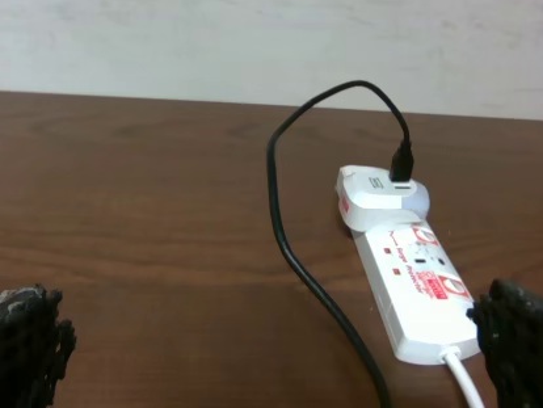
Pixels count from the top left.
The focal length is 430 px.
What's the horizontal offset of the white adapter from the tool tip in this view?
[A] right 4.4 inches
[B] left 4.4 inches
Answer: A
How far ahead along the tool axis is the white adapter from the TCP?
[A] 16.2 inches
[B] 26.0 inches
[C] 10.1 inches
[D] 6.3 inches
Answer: D
